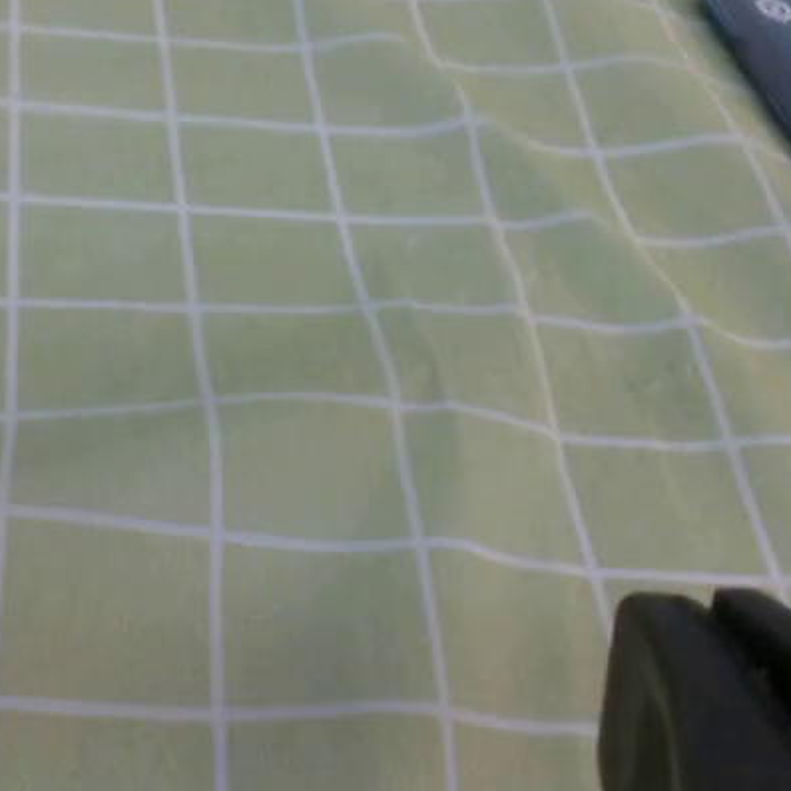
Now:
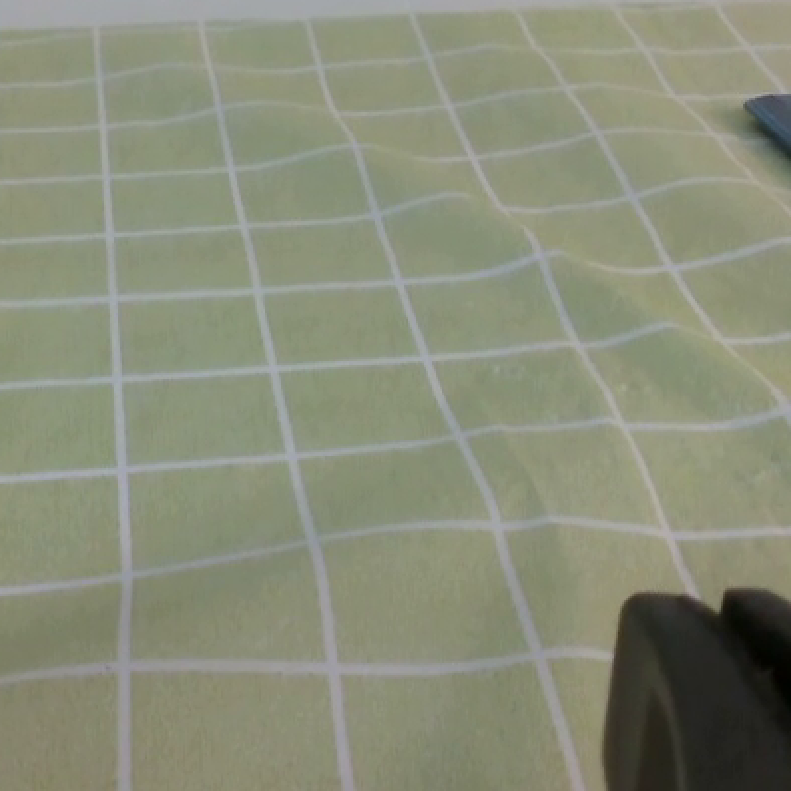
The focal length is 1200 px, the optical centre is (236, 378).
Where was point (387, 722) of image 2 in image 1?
[264, 596]
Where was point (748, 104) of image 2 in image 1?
out of view
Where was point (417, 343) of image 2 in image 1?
[333, 201]
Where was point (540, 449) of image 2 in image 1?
[446, 329]
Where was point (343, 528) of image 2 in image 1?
[240, 391]
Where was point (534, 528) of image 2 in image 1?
[432, 413]
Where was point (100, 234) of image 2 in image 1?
[5, 24]
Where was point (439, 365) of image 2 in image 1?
[353, 228]
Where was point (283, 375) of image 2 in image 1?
[192, 218]
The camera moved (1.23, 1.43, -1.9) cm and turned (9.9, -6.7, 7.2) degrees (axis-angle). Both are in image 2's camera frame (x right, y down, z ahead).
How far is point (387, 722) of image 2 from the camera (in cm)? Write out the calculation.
Same point in image 1: (264, 596)
Lens distortion: small
With the camera's turn undone = (264, 596) rotated by (-9.9, 6.7, -7.2) degrees = (453, 808)
Shift in y = 808 − 722 = 86 px
Pixels from centre = 808 − 378 = 430 px
Depth = (focal length × move down − pixels from centre × move ahead) / shift = (1200 × 1.43 − 430 × (-1.9)) / 86 = (1716 − (-817)) / 86 = 2533 / 86 = 29.5 cm
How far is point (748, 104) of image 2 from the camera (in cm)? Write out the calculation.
Same point in image 1: out of view, so can't triangulate
Estimated depth ≈ 51.7 cm
